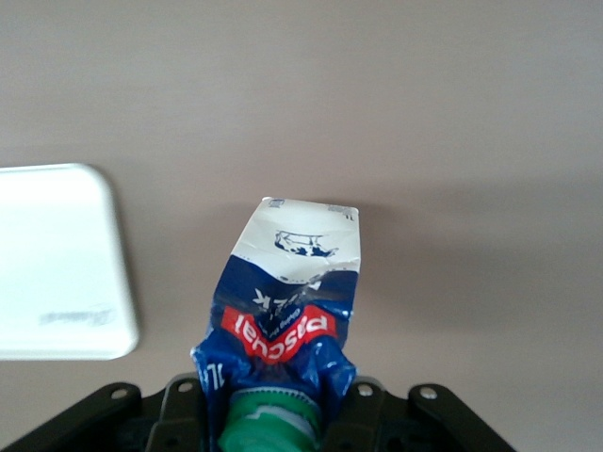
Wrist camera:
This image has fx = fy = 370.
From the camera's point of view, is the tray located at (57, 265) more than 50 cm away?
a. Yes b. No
b
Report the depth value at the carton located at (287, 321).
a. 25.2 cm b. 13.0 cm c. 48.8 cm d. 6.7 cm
b
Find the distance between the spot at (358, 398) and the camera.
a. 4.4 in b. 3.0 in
a
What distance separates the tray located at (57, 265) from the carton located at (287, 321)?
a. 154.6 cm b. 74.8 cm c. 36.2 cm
c
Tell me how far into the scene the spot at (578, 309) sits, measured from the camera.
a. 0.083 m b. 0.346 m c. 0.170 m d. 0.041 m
b
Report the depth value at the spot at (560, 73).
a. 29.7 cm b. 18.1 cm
a
